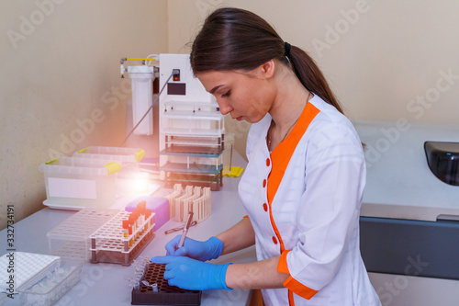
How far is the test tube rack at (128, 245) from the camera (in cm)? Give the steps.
Edge pixels: (89, 237), (154, 237)
Real size ≈ 16.8 cm
Size in pixels = 154 - 89 = 65 px
Focal length ≈ 370 px
Depth = focal length · real size / size in pixels = 370 · 16.8 / 65 = 95.6 cm
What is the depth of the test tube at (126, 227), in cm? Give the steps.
Edge pixels: (125, 219), (125, 237)
Real size ≈ 4.6 cm
Size in pixels = 237 - 219 = 18 px
Depth = focal length · real size / size in pixels = 370 · 4.6 / 18 = 94.6 cm
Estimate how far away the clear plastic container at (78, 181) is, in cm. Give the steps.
Edge pixels: (44, 183), (117, 183)
Real size ≈ 25.0 cm
Size in pixels = 117 - 44 = 73 px
Depth = focal length · real size / size in pixels = 370 · 25.0 / 73 = 126.7 cm
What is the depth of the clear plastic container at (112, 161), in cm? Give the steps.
Edge pixels: (72, 156), (143, 158)
Real size ≈ 28.8 cm
Size in pixels = √((143 - 72)² + (158 - 156)²) = 71 px
Depth = focal length · real size / size in pixels = 370 · 28.8 / 71 = 150.1 cm
